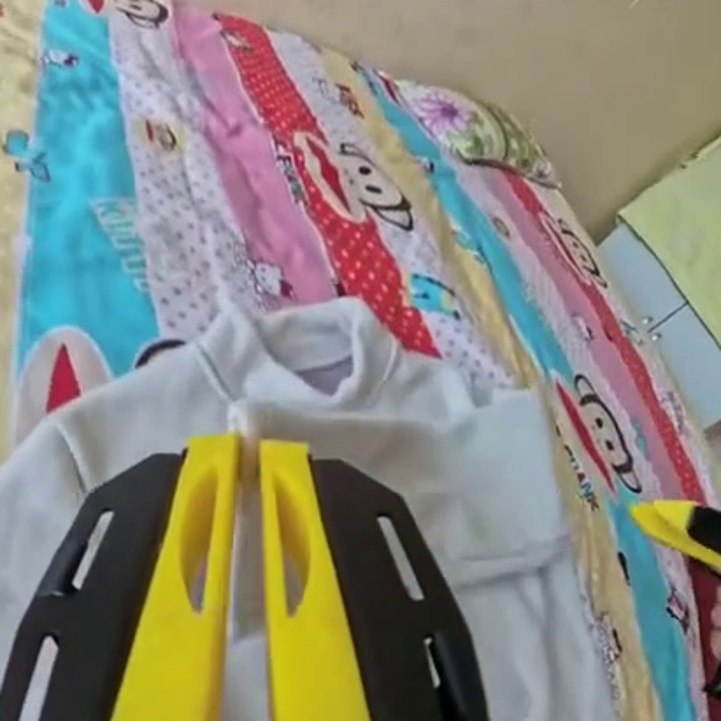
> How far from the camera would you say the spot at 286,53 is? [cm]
Roughly 93.7 cm
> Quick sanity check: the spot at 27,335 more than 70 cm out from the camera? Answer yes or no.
No
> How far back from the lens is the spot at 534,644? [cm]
Roughly 40.9 cm
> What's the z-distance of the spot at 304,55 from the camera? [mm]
Roughly 977 mm
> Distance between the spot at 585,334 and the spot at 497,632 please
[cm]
Roughly 67.5 cm
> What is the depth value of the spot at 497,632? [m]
Roughly 0.398 m
